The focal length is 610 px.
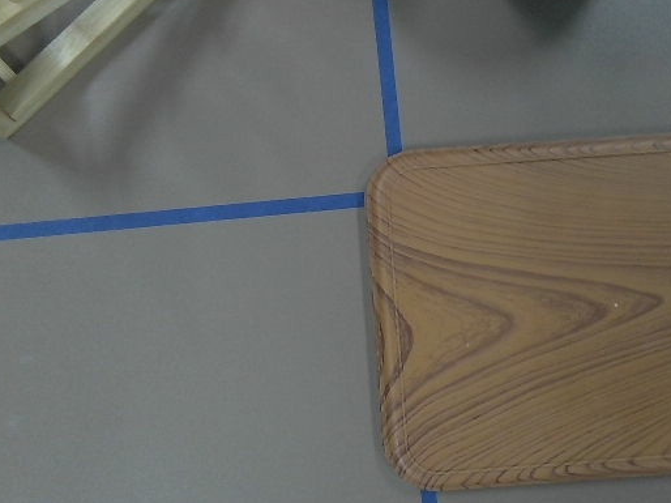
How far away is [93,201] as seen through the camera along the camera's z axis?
0.403 meters

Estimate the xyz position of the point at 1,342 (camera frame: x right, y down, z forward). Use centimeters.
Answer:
(-21.7, 6.0, 39.7)

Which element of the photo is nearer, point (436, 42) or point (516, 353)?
point (516, 353)

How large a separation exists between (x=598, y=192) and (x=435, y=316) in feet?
0.433

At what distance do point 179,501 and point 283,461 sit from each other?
71 mm

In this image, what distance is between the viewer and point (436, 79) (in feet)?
1.334

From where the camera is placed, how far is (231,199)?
0.402 meters

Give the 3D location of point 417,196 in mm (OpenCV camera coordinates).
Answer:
(52, -35, 389)

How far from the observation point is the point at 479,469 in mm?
377

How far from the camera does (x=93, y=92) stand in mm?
408

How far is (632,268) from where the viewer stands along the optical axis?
38.5 cm

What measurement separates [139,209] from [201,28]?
0.423 feet

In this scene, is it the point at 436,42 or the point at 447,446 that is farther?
the point at 436,42

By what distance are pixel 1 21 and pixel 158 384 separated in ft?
0.746

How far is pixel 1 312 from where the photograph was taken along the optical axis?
0.399m

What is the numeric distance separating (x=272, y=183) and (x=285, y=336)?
10.1 centimetres

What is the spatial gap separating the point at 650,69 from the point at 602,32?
0.041 meters

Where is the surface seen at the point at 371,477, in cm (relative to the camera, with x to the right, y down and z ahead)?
(2.3, 14.4, 38.6)

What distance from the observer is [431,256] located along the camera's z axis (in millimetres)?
387

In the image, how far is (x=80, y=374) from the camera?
395 mm
